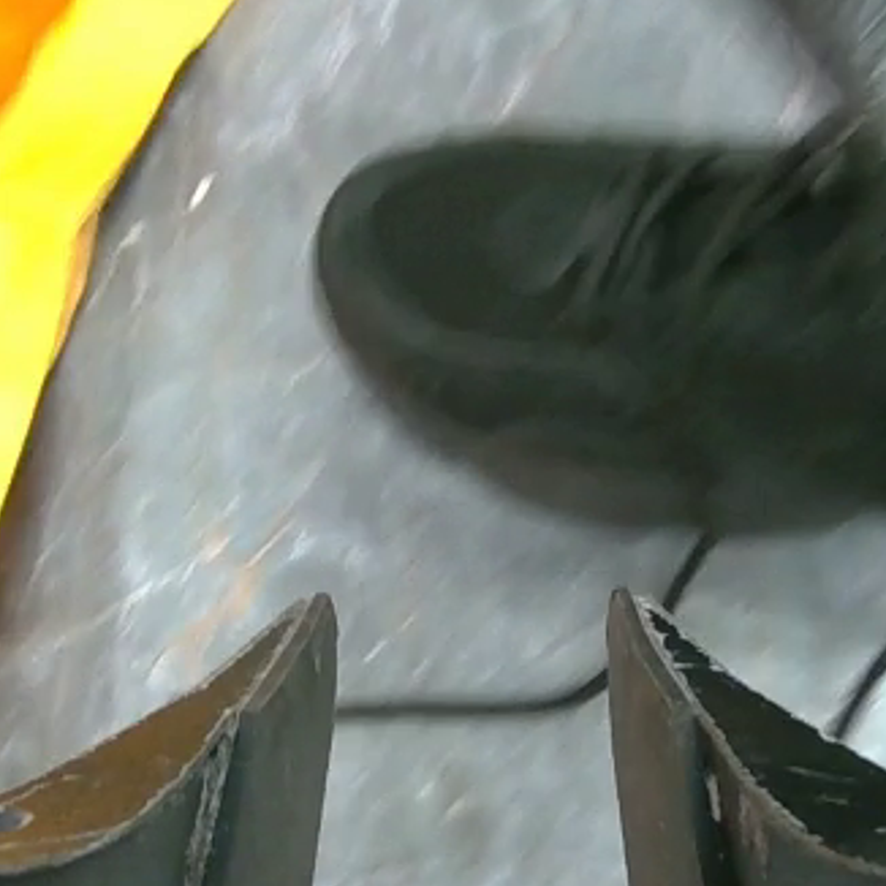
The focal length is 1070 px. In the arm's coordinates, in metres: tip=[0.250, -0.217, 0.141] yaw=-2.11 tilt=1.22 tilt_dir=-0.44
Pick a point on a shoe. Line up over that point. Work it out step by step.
Shoe: pixel (833, 322)
Spot straight below the gripper: (621, 722)
Offset right in the picture ≈ 0.055 m
Offset up in the picture ≈ 0.058 m
Picture right, in the arm's axes = (cos(yaw), sin(yaw)) = (cos(-2.11), sin(-2.11)) = (-0.513, -0.858)
Picture up, in the arm's axes = (-sin(yaw), cos(yaw)) = (0.858, -0.513)
Move = offset right * picture right + offset up * picture up = 0.055 * (-0.513, -0.858) + 0.058 * (0.858, -0.513) = (0.022, -0.077) m
Target = tip + move = (0.250, -0.217) + (0.022, -0.077) = (0.272, -0.294) m
Length of the move = sqrt(0.022^2 + (-0.077)^2) = 0.080 m
Lined up before the move (within 0.02 m)? 0.080 >= 0.02, so no
